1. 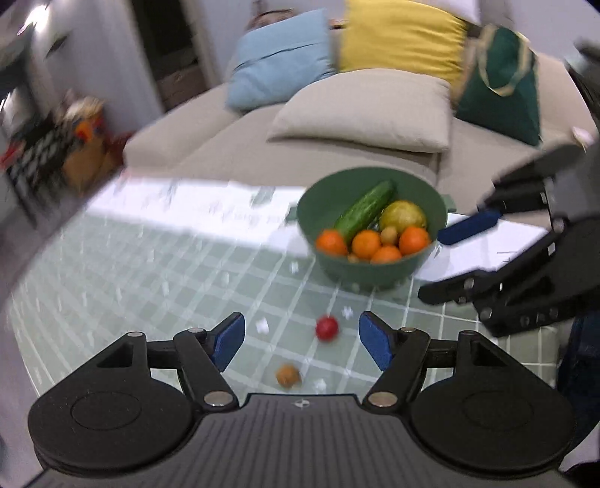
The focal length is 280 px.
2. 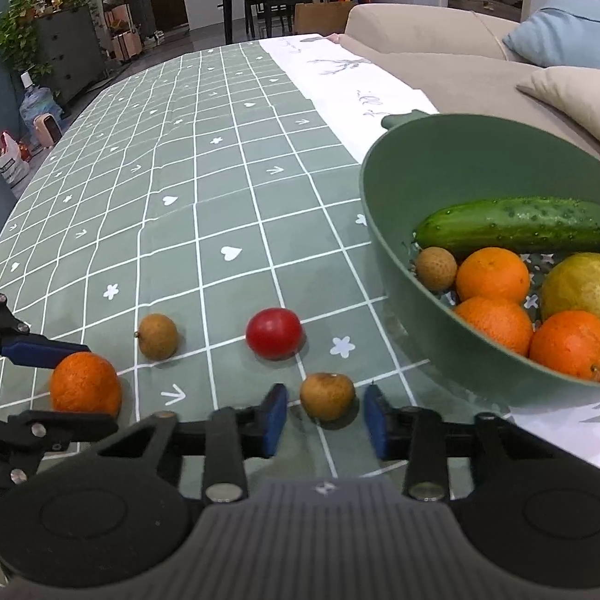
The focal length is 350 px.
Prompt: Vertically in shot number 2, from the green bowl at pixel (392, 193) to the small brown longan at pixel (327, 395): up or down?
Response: down

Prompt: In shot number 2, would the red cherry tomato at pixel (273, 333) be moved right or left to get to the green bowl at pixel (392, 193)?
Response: right

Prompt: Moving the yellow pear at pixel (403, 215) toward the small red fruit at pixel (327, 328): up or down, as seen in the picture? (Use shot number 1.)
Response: down

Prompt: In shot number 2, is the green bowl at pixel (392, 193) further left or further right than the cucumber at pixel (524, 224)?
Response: left

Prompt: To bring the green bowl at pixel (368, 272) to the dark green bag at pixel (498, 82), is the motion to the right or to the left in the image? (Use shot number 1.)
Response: right

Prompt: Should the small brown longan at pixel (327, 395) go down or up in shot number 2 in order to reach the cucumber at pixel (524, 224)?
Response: up

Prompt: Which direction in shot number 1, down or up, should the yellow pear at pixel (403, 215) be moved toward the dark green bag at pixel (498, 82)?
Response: up

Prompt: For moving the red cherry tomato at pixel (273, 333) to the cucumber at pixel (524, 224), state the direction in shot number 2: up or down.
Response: up

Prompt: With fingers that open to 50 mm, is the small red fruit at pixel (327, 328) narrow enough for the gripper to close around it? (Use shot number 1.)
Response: yes

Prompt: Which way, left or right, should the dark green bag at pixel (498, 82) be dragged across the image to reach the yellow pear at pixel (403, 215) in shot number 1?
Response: left

